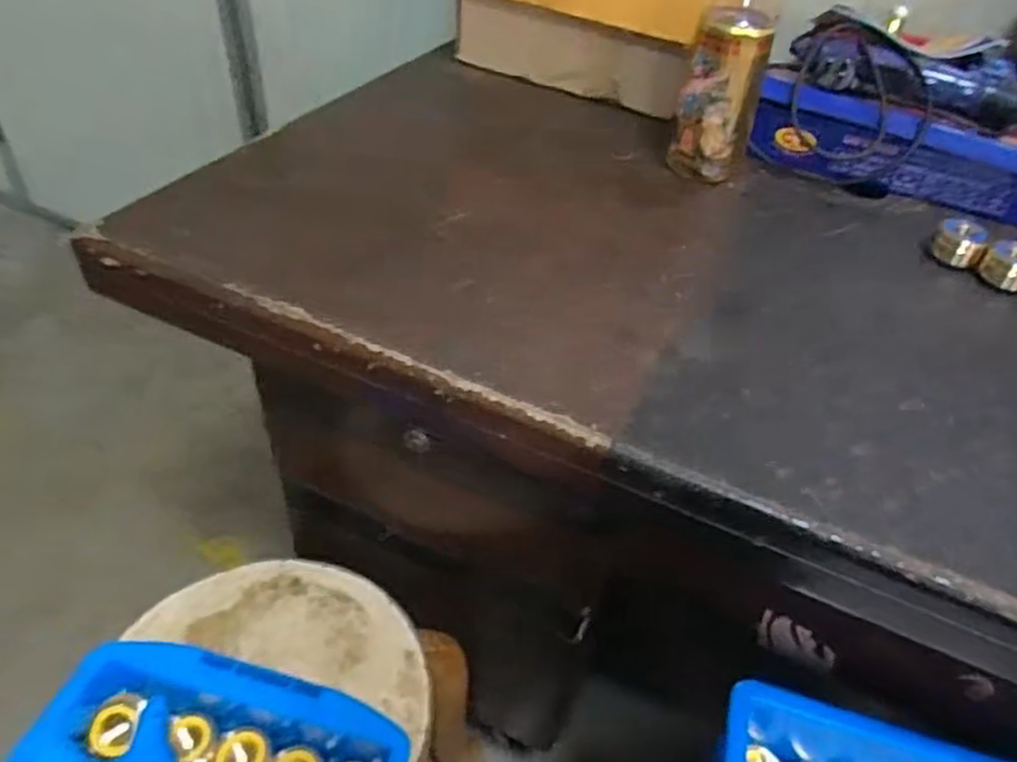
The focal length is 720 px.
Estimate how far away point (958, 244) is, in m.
0.592
